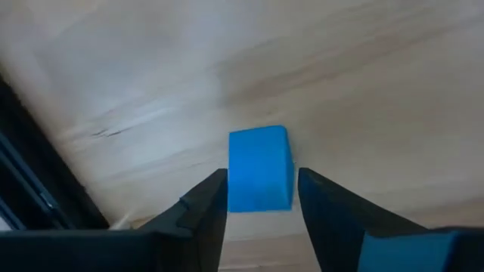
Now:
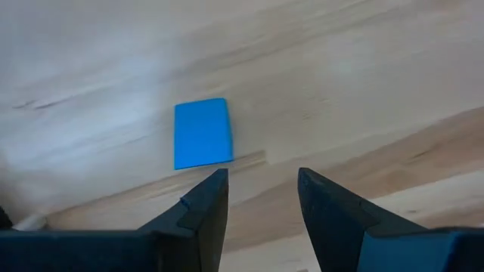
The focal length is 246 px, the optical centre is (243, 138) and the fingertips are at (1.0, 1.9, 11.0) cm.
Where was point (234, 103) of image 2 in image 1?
[294, 130]
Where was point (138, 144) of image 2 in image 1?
[199, 168]
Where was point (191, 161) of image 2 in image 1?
[246, 204]
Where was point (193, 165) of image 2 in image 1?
[248, 208]
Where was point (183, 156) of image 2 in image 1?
[236, 193]
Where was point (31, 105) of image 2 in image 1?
[105, 132]
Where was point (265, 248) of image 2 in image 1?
out of view
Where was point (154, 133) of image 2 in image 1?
[214, 158]
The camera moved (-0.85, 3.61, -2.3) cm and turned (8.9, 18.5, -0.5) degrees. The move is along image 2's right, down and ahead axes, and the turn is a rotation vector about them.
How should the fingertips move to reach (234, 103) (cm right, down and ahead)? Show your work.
Same point in image 1: (294, 130)
Lens distortion: small
Corrected for the turn = (294, 130) rotated by (-8.9, -18.5, 0.5) degrees = (214, 169)
Parallax in y = 169 - 103 = 66 px
Pixels from centre = 169 - 138 = 31 px
Depth = (focal length * move down - pixels from centre * move ahead) / parallax = (246 * 3.61 - 31 * (-2.3)) / 66 = (888.06 - (-71.3)) / 66 = 959.36 / 66 = 14.5 cm
Right of the camera = (x - centre x) * depth / focal length = (234 - 243) * 14.5 / 246 = -0.5 cm
Down from the camera = (y - centre y) * depth / focal length = (103 - 138) * 14.5 / 246 = -2.1 cm
Offset = (right, down, depth) - fingertips = (-0.5, -2.1, 14.5) - (1.0, 1.9, 11.0) = (-1.5, -4.0, 3.5) cm
Between the fingers? no
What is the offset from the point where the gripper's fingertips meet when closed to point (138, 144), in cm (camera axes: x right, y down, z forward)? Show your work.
Same point in image 1: (199, 168)
Lens distortion: small
Corrected for the turn = (199, 168) rotated by (-8.9, -18.5, 0.5) degrees = (105, 214)
Parallax in y = 214 - 144 = 70 px
Pixels from centre = 214 - 138 = 76 px
Depth = (focal length * move down - pixels from centre * move ahead) / parallax = (246 * 3.61 - 76 * (-2.3)) / 70 = (888.06 - (-174.8)) / 70 = 1062.86 / 70 = 15.2 cm
Right of the camera = (x - centre x) * depth / focal length = (138 - 243) * 15.2 / 246 = -6.5 cm
Down from the camera = (y - centre y) * depth / focal length = (144 - 138) * 15.2 / 246 = 0.4 cm
Offset = (right, down, depth) - fingertips = (-6.5, 0.4, 15.2) - (1.0, 1.9, 11.0) = (-7.5, -1.5, 4.2) cm
Between the fingers? no
